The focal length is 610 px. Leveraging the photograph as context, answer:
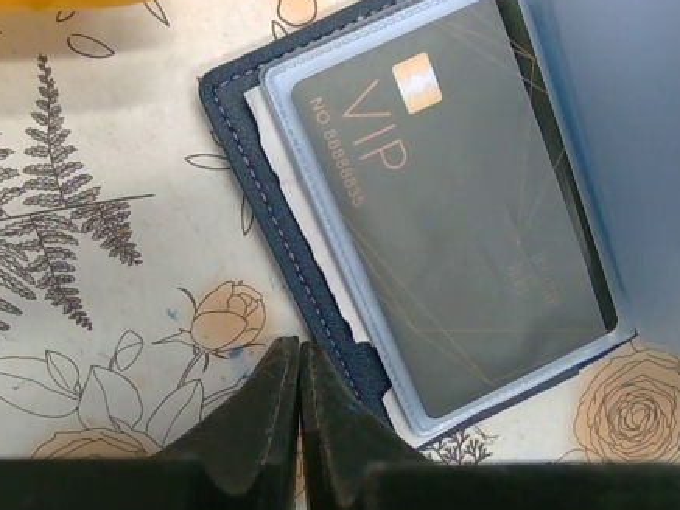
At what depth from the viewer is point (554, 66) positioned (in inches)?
5.75

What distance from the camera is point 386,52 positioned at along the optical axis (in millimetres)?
139

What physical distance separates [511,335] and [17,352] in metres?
0.118

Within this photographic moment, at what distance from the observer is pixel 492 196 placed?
146 millimetres

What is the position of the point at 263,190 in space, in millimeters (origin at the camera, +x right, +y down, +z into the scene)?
(-17, -15, 139)

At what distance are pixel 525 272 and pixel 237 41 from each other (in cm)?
8.7

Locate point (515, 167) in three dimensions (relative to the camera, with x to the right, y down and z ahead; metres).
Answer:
(0.041, -0.021, 0.147)

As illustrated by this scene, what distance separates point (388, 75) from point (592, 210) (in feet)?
0.196

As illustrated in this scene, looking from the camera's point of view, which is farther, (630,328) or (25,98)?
(630,328)

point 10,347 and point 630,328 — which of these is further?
point 630,328

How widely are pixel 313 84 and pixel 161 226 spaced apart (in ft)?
0.155

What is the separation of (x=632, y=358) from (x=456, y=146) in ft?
0.257

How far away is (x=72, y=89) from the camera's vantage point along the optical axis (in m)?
0.132

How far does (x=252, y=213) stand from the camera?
14.3cm

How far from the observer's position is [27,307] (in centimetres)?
13.7

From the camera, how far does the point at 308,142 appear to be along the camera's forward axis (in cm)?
13.8

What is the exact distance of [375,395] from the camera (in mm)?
148

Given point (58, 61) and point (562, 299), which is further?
point (562, 299)

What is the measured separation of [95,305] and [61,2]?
0.218 ft

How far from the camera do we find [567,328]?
154 millimetres

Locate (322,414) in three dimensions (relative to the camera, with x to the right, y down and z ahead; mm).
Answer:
(-3, 25, 94)
